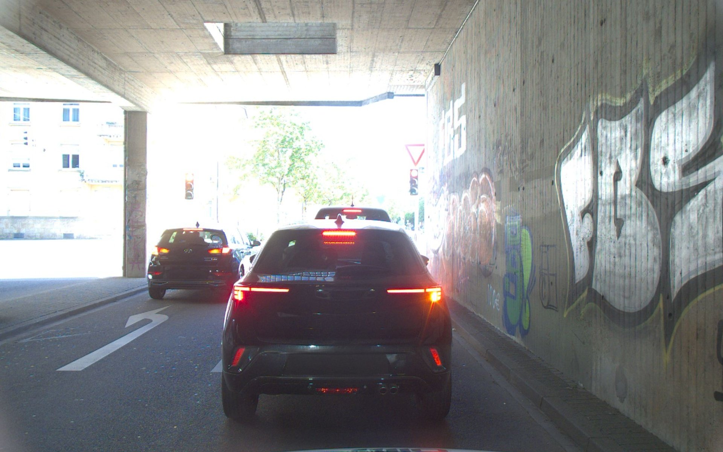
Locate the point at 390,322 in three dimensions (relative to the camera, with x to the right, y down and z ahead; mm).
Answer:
(161, 669, 4241)

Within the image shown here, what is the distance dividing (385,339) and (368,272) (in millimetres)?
481

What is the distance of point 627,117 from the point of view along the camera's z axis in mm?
4771

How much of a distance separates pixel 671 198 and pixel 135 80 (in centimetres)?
1316

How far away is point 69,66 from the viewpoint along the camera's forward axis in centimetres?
1100

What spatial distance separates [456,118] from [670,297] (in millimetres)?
7956

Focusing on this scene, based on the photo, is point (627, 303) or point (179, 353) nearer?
point (627, 303)

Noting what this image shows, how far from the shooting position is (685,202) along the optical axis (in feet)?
13.1

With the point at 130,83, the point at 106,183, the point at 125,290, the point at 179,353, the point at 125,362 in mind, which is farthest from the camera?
the point at 106,183

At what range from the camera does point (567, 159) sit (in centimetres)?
603

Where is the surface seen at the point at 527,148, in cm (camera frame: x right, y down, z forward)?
(191, -84, 726)

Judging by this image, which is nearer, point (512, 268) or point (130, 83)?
point (512, 268)

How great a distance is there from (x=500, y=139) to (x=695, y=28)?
4711 millimetres

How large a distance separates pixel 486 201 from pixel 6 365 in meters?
6.58

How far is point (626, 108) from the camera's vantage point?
4.83 meters

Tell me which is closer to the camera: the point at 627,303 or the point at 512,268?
the point at 627,303

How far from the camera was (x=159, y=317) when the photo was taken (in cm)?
974

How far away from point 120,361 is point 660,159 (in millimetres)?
5645

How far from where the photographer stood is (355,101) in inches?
694

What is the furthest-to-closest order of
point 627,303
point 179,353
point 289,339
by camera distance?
point 179,353, point 627,303, point 289,339

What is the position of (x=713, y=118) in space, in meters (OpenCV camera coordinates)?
(2.09, -0.59, 3.67)

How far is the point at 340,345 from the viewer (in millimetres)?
4165

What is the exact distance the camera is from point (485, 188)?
9410 millimetres
